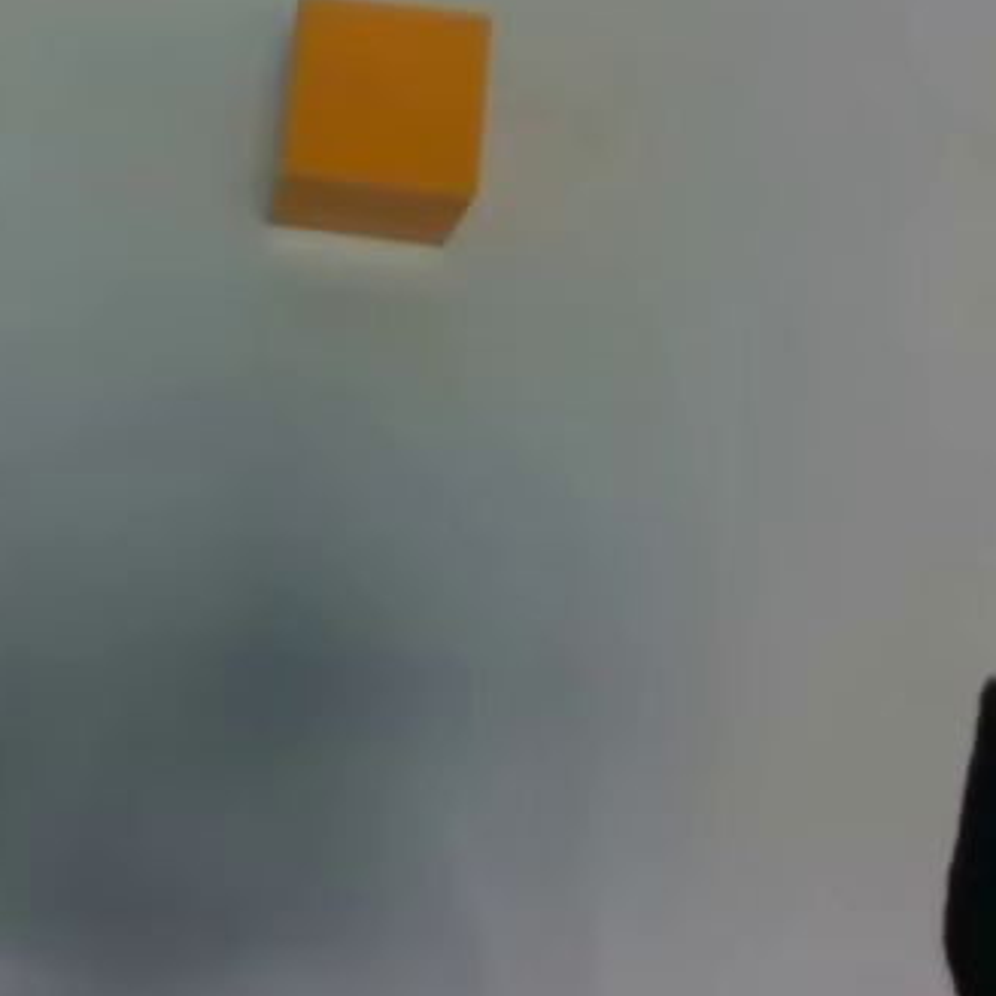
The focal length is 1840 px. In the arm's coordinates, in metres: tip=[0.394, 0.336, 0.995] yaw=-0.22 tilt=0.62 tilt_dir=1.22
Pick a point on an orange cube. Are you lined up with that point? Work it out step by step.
Orange cube: at (390, 80)
Spot straight below the gripper: (143, 698)
Error right in the image ≈ 0.048 m
Error up in the image ≈ 0.120 m
Image right, in the arm's axes = (cos(yaw), sin(yaw)) = (cos(-0.22), sin(-0.22)) = (0.976, -0.218)
Image up, in the arm's axes = (-sin(yaw), cos(yaw)) = (0.218, 0.976)
Move = error right × image right + error up × image up = 0.048 × (0.976, -0.218) + 0.120 × (0.218, 0.976) = (0.073, 0.107) m
New position = tip + move = (0.394, 0.336) + (0.073, 0.107) = (0.467, 0.443) m
Distance to move = √(0.073² + 0.107²) = 0.130 m
Lined up (within 0.02 m)? 0.130 ≥ 0.02, so no
